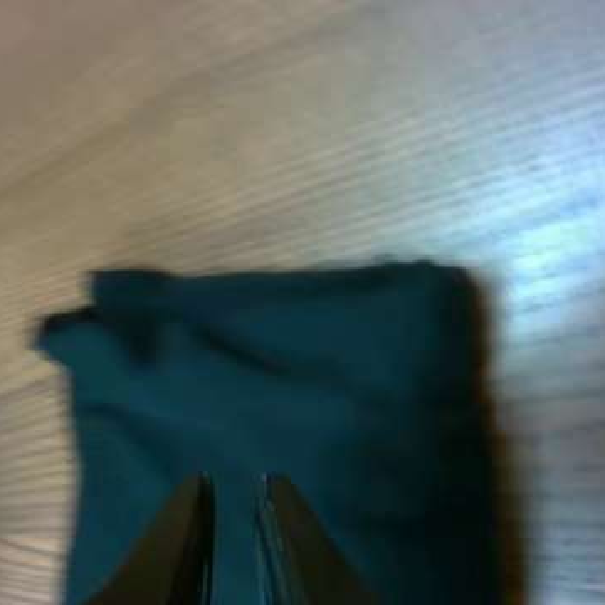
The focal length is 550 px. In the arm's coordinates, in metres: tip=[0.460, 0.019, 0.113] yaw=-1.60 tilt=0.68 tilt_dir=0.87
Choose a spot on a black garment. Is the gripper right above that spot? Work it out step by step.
Black garment: at (254, 375)
Going straight down, the gripper lands at: (401, 396)
Gap right in the picture ~ -0.056 m
Gap up in the picture ~ 0.002 m
Picture right, in the arm's axes = (cos(yaw), sin(yaw)) = (cos(-1.60), sin(-1.60)) = (-0.029, -1.000)
Picture up, in the arm's axes = (-sin(yaw), cos(yaw)) = (1.000, -0.029)
Move = gap right * picture right + gap up * picture up = -0.056 * (-0.029, -1.000) + 0.002 * (1.000, -0.029) = (0.004, 0.056) m
Goal = tip + move = (0.460, 0.019) + (0.004, 0.056) = (0.464, 0.075) m
Length of the move = sqrt(0.004**2 + 0.056**2) = 0.056 m
Lined up (within 0.02 m)? 0.056 >= 0.02, so no
